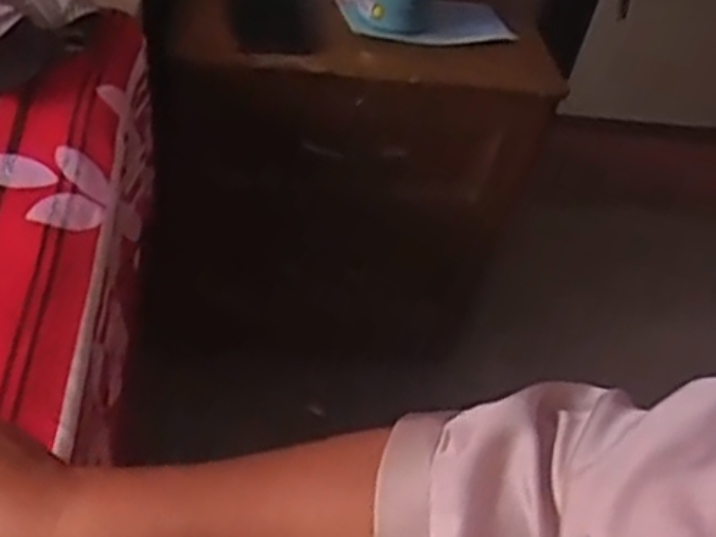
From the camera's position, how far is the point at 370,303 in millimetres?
1211

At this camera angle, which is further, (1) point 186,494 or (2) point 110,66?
(2) point 110,66

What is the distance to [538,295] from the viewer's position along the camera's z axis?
4.452ft

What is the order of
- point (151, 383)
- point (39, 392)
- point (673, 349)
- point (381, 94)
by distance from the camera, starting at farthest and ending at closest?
point (673, 349) → point (151, 383) → point (381, 94) → point (39, 392)

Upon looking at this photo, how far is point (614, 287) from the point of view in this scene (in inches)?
60.78

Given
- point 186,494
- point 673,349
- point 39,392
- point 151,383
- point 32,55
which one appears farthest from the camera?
point 673,349

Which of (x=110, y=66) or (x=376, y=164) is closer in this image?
(x=110, y=66)

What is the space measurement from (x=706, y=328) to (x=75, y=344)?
1.307m

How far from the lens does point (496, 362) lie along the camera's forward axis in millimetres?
1363

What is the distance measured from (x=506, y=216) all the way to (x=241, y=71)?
419mm

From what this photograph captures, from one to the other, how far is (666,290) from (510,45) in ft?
2.348

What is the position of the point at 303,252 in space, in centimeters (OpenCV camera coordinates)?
(-6.6, -1.9, 113.8)

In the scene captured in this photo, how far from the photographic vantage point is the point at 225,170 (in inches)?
40.90

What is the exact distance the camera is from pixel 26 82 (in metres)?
0.754

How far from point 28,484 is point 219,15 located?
652 millimetres

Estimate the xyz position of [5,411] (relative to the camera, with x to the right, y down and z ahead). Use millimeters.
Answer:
(-205, 83, 543)

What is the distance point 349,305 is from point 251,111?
31.8 centimetres

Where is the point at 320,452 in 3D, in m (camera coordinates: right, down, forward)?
(-0.017, 0.083, 0.435)

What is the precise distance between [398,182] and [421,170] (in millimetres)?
29

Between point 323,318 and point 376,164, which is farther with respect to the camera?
point 323,318

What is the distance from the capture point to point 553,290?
1395mm

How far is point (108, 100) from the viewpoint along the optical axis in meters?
0.773

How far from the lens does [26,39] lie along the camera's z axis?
2.495 ft
